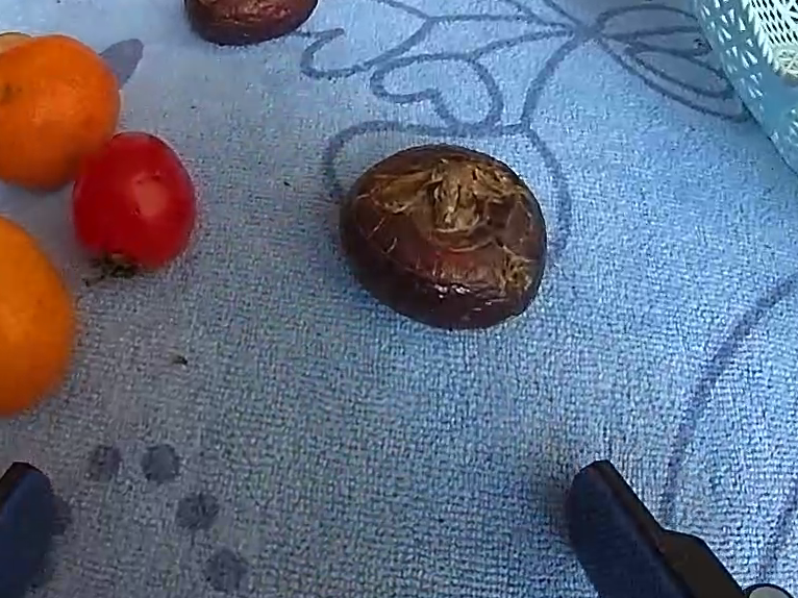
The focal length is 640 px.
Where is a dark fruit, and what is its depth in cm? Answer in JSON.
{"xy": [441, 232], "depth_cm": 11.8}
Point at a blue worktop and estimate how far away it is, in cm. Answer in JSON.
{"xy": [416, 494], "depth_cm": 11.1}
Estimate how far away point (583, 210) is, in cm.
14.6
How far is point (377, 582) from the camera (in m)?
0.102
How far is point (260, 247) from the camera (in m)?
0.142
